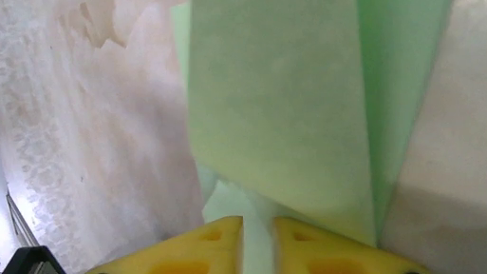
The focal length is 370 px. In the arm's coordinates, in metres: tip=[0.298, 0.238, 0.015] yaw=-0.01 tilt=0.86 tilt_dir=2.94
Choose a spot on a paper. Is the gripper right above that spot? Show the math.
Paper: at (276, 71)
Spot straight below the gripper: (271, 228)
Offset right in the image ≈ 0.008 m
Offset up in the image ≈ 0.043 m
Image right, in the arm's axes = (cos(yaw), sin(yaw)) = (cos(-0.01), sin(-0.01)) = (1.000, -0.010)
Image up, in the arm's axes = (-sin(yaw), cos(yaw)) = (0.010, 1.000)
Move = offset right * image right + offset up * image up = 0.008 * (1.000, -0.010) + 0.043 * (0.010, 1.000) = (0.008, 0.043) m
Target = tip + move = (0.298, 0.238) + (0.008, 0.043) = (0.306, 0.281) m
Distance to move = sqrt(0.008^2 + 0.043^2) = 0.044 m
Lined up (within 0.02 m)? 0.044 >= 0.02, so no
